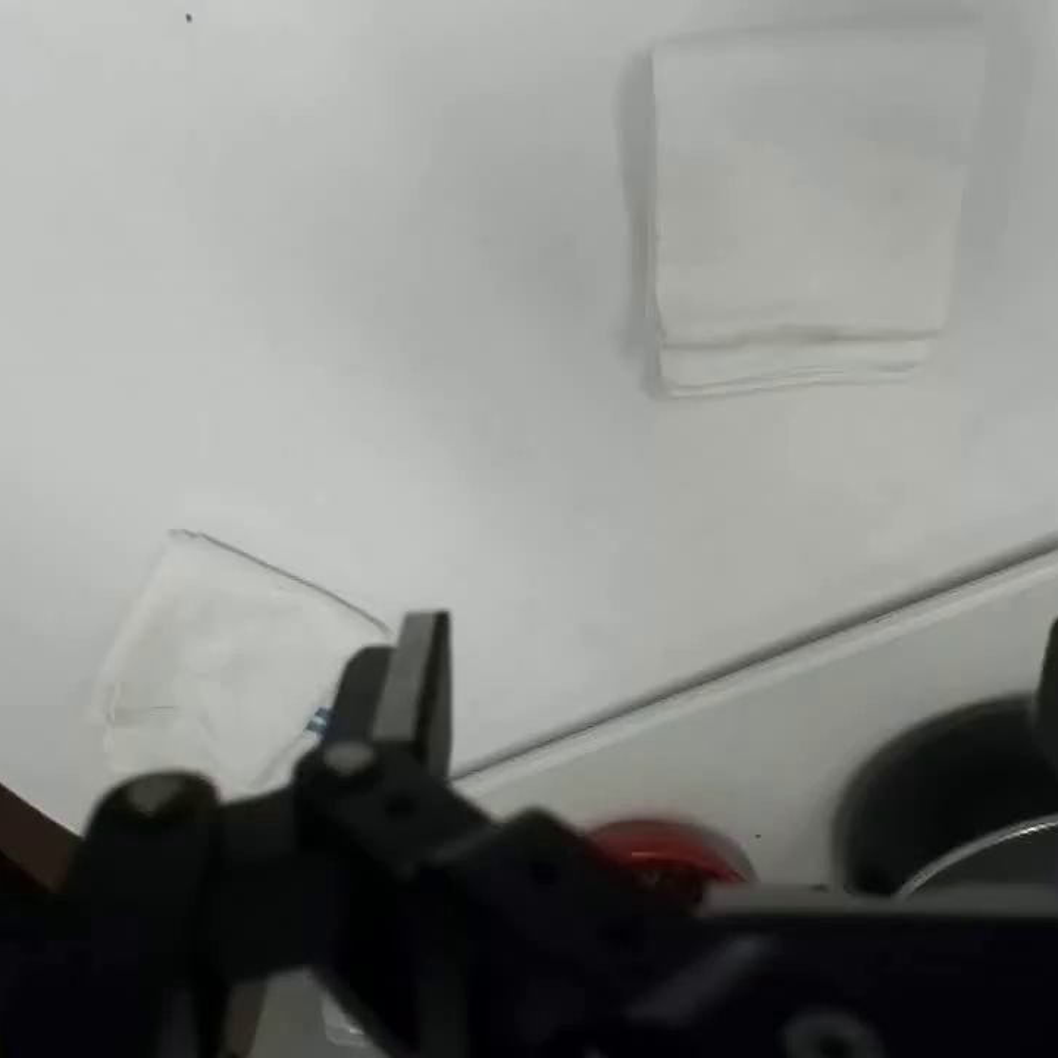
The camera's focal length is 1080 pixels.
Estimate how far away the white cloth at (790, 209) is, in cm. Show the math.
Physical span ≈ 15.0 cm
Edge pixels: (652, 214), (961, 203)
Apparent span = sqrt((961 - 652)^2 + (214 - 203)^2) = 309 px
Depth = focal length * physical span / apparent span = 1080 * 15.0 / 309 = 52.4 cm
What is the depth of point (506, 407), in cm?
59.8
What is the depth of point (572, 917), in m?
0.087
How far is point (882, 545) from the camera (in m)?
0.640
